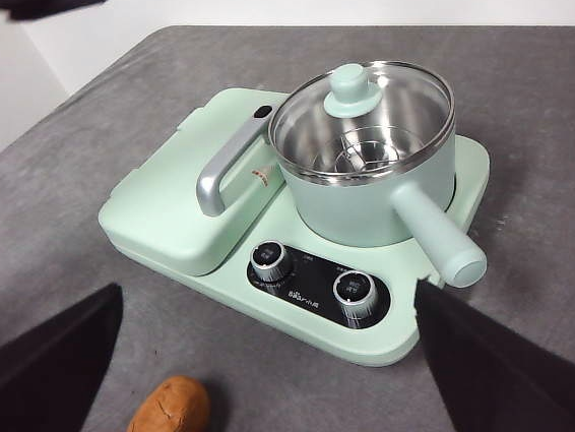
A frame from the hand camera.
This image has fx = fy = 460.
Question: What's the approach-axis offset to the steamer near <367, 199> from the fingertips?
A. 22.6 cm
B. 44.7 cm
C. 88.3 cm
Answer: A.

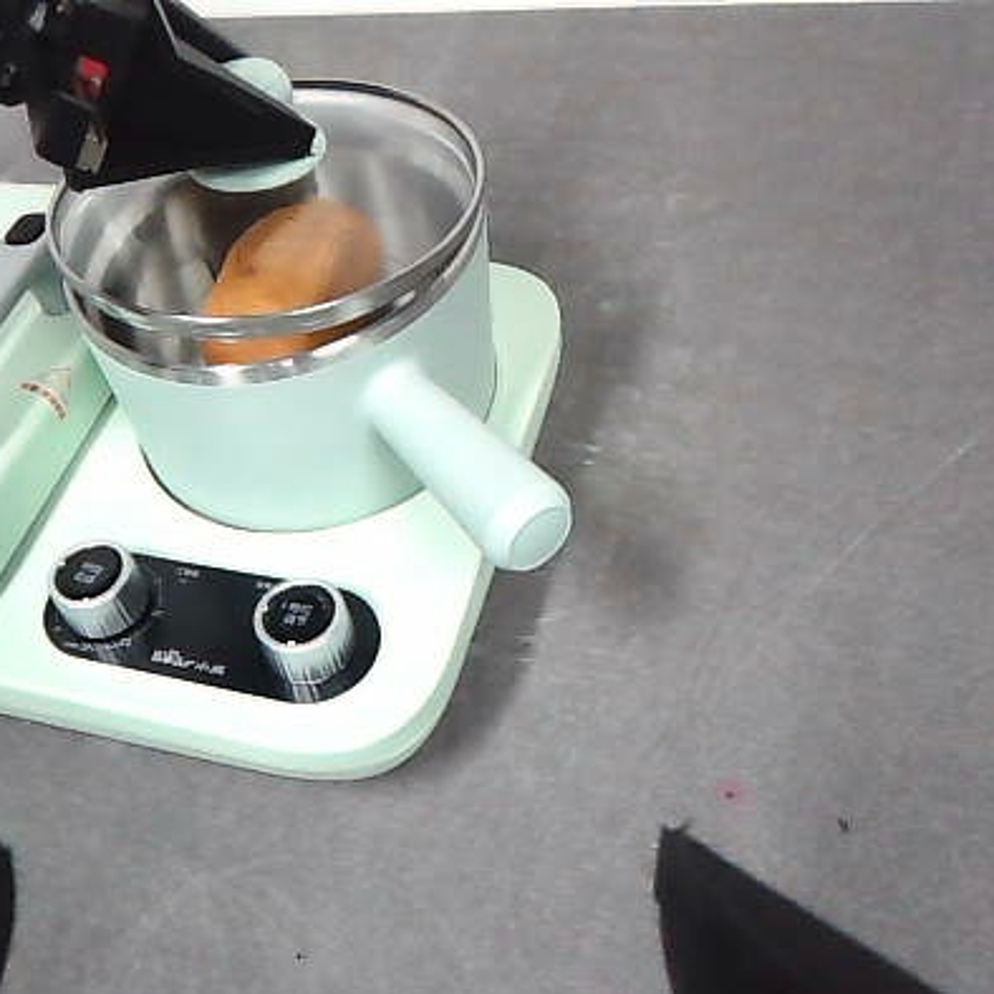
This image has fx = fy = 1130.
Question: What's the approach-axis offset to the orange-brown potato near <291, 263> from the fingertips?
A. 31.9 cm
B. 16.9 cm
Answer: A.

